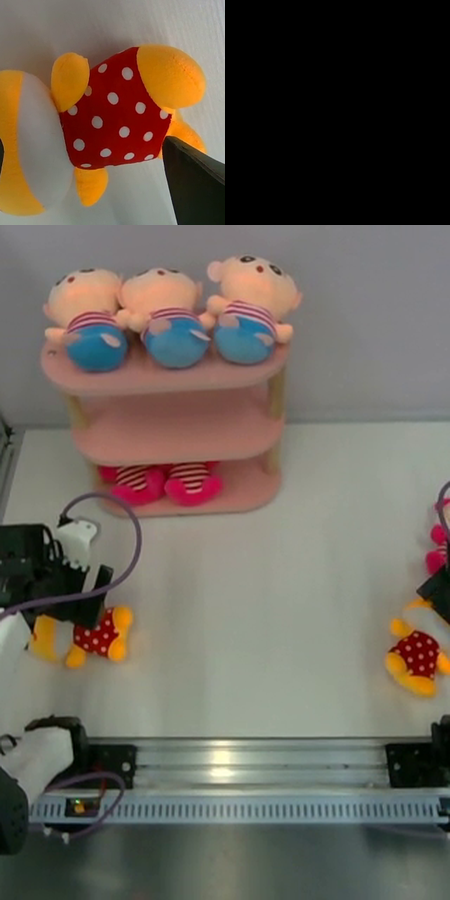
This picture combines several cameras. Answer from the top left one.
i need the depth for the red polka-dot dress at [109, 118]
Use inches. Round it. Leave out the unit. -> 8
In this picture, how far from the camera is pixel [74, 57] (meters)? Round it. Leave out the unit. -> 0.18
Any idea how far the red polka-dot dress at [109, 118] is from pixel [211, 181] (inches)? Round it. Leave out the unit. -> 4
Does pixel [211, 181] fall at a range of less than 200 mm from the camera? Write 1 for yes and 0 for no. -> 1
